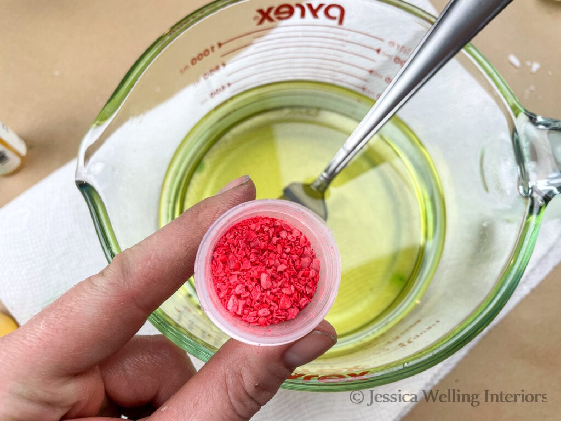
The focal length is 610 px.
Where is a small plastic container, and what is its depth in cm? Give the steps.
Pixel: (304, 314)
Edge pixels: (220, 329), (319, 218)
Size in the image = √((319 − 220)² + (329 − 218)²) = 149 px
Physical size ≈ 4.1 cm
Distance = focal length × physical size / size in the image = 610 × 4.1 / 149 = 16.8 cm
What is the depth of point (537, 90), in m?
0.228
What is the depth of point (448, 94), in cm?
20.8
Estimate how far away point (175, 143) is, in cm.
21.5
